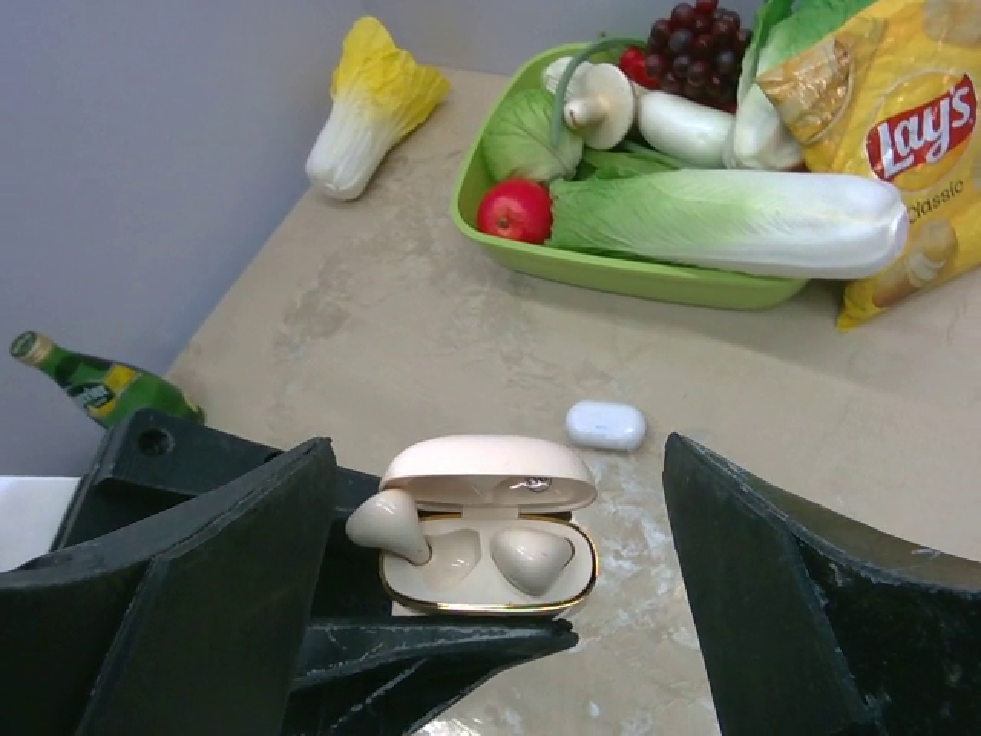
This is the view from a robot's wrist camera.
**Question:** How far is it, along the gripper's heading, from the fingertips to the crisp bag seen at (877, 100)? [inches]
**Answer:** 13.3 inches

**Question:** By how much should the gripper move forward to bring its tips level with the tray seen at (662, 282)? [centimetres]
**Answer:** 31.0 centimetres

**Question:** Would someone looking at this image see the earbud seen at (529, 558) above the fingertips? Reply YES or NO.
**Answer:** NO

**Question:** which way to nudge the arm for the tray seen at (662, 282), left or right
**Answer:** Right

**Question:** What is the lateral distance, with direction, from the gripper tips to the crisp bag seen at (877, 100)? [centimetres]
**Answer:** Right: 26.5 centimetres

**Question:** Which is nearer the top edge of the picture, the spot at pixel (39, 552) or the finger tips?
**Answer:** The finger tips

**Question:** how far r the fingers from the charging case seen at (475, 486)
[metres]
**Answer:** 0.011 metres

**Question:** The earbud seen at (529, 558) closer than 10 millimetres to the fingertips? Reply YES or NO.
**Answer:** NO

